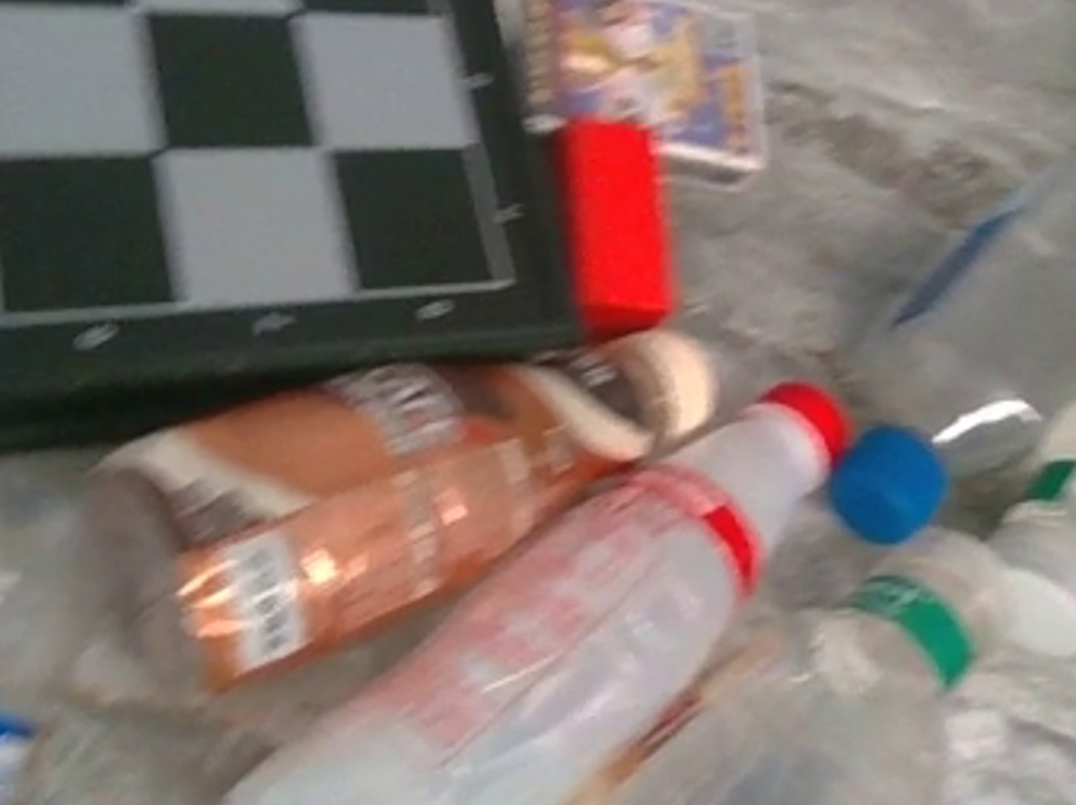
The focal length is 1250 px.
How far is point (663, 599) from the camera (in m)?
0.298
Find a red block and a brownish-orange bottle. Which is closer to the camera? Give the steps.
Red block: at (619, 224), depth ~ 35.6 cm
Brownish-orange bottle: at (364, 548), depth ~ 26.7 cm
Compare the depths: 26.7 < 35.6
Answer: brownish-orange bottle
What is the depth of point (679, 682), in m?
0.301
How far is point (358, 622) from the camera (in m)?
0.271
